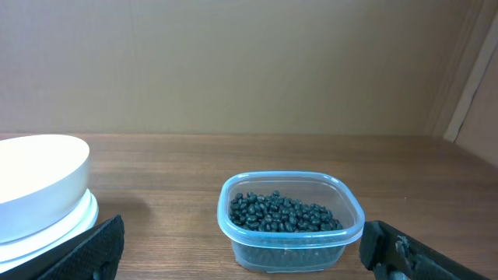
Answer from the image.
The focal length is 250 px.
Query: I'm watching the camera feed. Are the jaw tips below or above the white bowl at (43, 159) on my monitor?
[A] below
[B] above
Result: [A]
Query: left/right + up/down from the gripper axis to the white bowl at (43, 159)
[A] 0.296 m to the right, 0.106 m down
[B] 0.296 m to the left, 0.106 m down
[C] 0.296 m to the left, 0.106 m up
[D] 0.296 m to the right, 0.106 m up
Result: [B]
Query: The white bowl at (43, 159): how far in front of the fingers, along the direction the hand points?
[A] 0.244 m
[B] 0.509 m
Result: [A]
